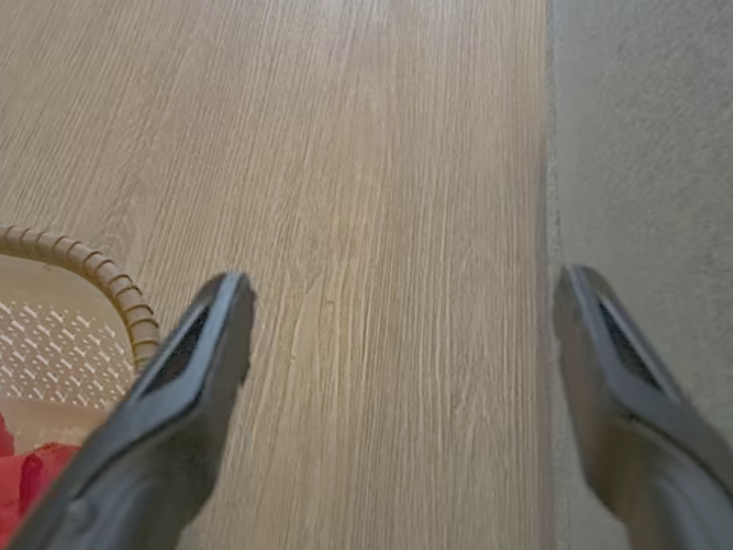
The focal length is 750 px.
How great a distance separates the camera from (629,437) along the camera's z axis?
82 millimetres

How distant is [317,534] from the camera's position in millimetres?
394

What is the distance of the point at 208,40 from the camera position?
0.550m

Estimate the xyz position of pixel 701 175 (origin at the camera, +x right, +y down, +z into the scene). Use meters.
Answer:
(0.079, -0.023, 0.171)

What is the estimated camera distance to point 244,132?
51.0 cm

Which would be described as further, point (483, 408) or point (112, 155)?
point (112, 155)

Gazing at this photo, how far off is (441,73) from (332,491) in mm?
292

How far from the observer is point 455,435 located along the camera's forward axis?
0.413 metres

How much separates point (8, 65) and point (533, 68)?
15.23 inches

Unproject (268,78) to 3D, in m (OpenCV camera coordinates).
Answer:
(-0.071, -0.142, 0.531)

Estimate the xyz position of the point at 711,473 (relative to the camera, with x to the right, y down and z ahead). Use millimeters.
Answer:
(33, 19, 74)

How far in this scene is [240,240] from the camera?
0.471m

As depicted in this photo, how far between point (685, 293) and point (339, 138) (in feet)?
1.175

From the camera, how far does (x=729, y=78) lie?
16.4 centimetres

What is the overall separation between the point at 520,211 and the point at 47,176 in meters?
0.310

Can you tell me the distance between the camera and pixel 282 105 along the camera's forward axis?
1.701 ft

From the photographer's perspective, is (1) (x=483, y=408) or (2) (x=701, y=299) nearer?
(2) (x=701, y=299)

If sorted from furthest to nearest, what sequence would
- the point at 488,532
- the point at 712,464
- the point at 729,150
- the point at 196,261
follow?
the point at 196,261 > the point at 488,532 > the point at 729,150 > the point at 712,464

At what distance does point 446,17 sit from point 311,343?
0.909 feet

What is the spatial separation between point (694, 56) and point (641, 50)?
0.035m

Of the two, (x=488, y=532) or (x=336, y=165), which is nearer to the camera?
(x=488, y=532)

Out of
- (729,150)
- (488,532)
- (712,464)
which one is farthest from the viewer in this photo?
(488,532)

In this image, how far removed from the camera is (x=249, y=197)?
1.590 ft
